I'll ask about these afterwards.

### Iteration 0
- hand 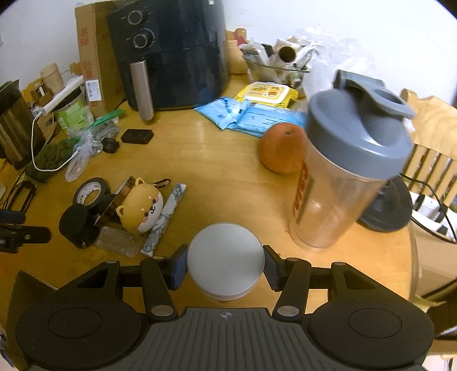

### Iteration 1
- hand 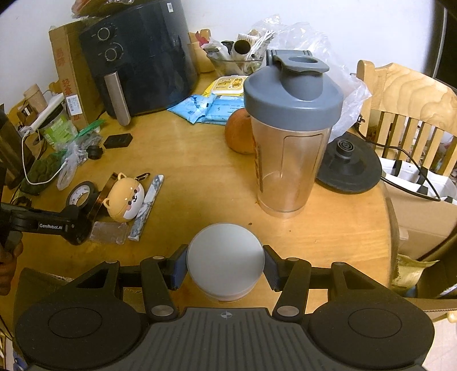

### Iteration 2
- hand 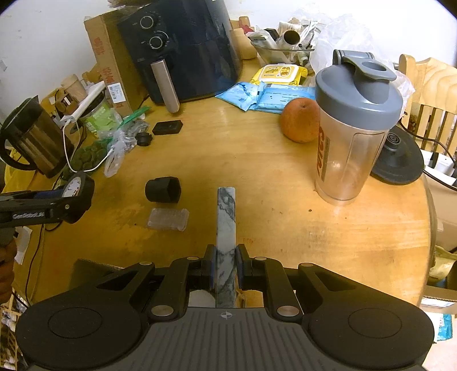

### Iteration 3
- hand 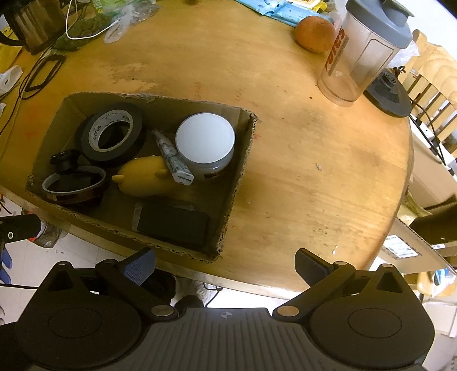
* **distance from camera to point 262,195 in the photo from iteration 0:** 308 millimetres
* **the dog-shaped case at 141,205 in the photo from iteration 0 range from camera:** 252 millimetres
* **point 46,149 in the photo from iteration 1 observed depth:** 521 millimetres
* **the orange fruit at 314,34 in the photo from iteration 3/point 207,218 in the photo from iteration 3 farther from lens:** the orange fruit at 314,34 in the photo from iteration 3
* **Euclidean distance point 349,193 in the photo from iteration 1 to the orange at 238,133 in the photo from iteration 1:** 196 millimetres
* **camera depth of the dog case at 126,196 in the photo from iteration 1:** 280 millimetres
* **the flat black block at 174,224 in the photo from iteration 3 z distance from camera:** 207 millimetres
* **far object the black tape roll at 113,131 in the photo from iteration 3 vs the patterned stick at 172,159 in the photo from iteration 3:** the black tape roll
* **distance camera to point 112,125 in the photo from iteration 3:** 209 millimetres
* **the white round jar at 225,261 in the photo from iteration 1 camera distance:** 125 millimetres
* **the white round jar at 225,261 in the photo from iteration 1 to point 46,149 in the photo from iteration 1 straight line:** 749 millimetres
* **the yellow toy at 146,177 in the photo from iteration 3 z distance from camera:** 189 millimetres
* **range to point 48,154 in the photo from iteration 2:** 504 millimetres
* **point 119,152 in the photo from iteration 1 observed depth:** 423 millimetres
